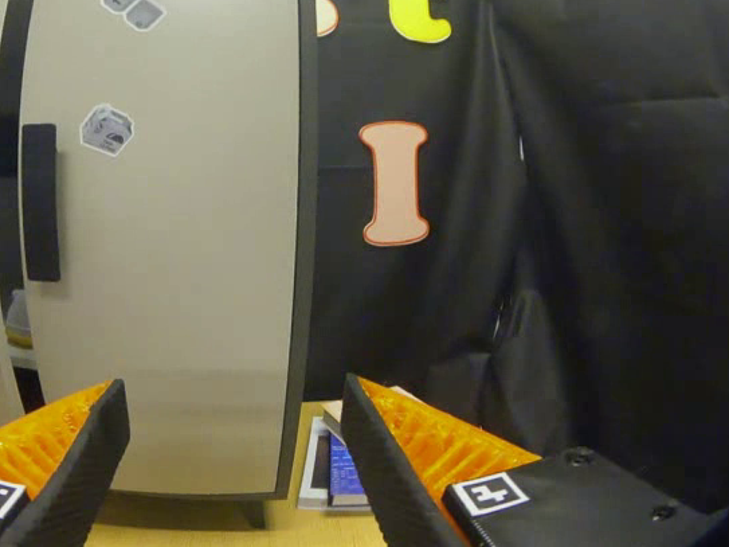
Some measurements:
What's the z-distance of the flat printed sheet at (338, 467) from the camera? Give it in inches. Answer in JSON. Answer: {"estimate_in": 24}
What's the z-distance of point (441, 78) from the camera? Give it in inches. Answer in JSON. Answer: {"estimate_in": 35}
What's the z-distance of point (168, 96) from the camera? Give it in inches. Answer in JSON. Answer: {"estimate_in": 10}
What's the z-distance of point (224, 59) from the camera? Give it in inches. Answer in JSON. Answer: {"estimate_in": 11}
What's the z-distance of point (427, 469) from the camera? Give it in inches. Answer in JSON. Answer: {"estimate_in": 4}
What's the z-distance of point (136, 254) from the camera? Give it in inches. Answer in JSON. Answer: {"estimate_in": 11}
